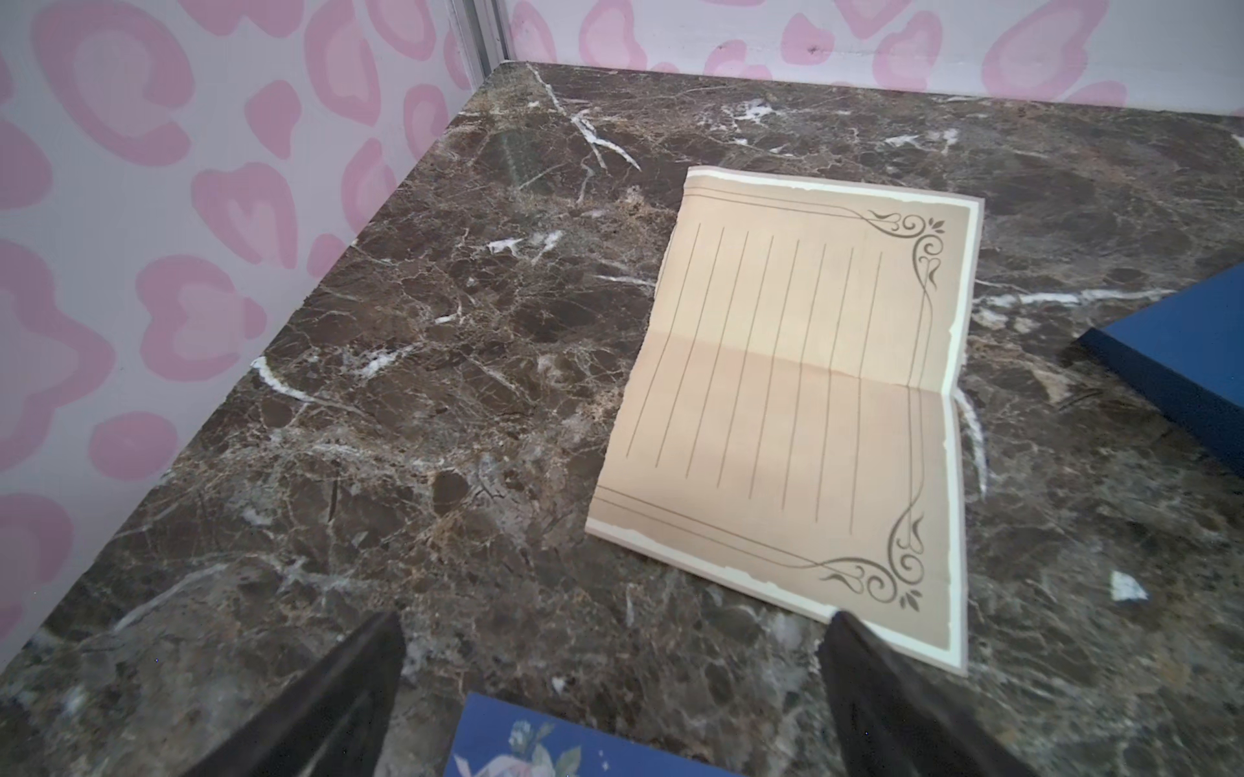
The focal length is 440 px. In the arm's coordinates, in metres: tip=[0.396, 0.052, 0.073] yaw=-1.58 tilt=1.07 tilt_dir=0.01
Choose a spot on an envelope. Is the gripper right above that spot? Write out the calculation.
Envelope: at (531, 739)
Where the gripper would land: (615, 658)
Error right in the picture ≈ -0.026 m
Error up in the picture ≈ -0.020 m
Picture right, in the arm's axes = (cos(yaw), sin(yaw)) = (cos(-1.58), sin(-1.58)) = (-0.009, -1.000)
Picture up, in the arm's axes = (-sin(yaw), cos(yaw)) = (1.000, -0.009)
Move = error right · picture right + error up · picture up = -0.026 · (-0.009, -1.000) + (-0.020) · (1.000, -0.009) = (-0.020, 0.026) m
Target = tip + move = (0.396, 0.052) + (-0.020, 0.026) = (0.376, 0.078) m
Length of the move = √((-0.020)² + 0.026²) = 0.033 m
Lined up (within 0.02 m)? 0.033 ≥ 0.02, so no
